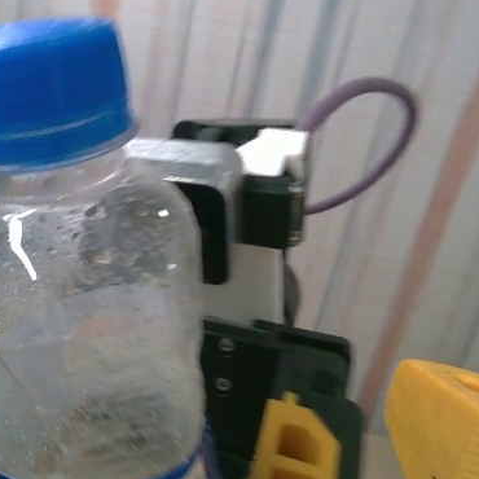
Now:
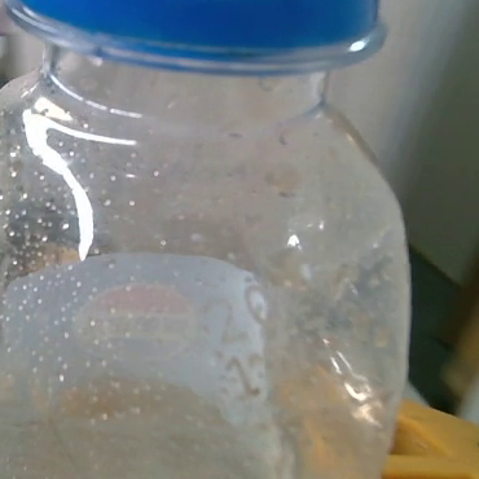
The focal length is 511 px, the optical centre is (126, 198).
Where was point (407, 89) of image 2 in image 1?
out of view
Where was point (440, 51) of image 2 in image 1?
out of view
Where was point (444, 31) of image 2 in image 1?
out of view
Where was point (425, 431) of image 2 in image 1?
on the gripper
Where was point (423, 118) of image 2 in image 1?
out of view
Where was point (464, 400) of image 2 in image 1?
out of view
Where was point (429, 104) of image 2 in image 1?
out of view
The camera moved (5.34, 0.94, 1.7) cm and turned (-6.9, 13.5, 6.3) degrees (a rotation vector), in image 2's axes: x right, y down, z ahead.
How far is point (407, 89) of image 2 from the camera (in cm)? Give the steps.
Same point in image 1: out of view, so can't triangulate
Depth ≈ 80.8 cm
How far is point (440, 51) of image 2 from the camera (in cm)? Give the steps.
Same point in image 1: out of view, so can't triangulate
Depth ≈ 76.3 cm
